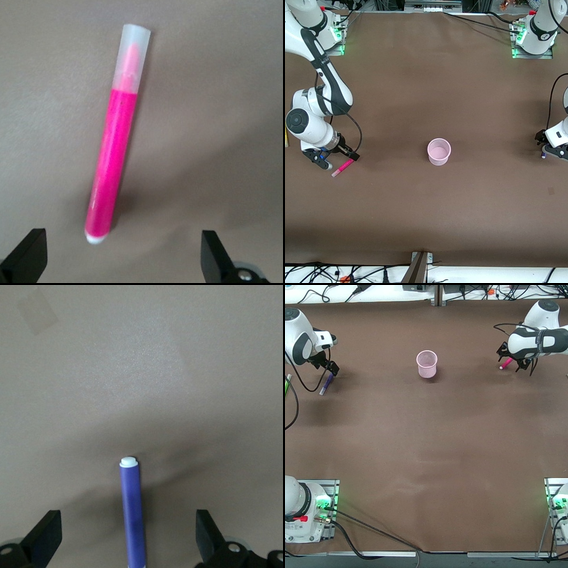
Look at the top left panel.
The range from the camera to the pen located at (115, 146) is 15.7 cm.
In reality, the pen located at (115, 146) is 1.6 cm wide.
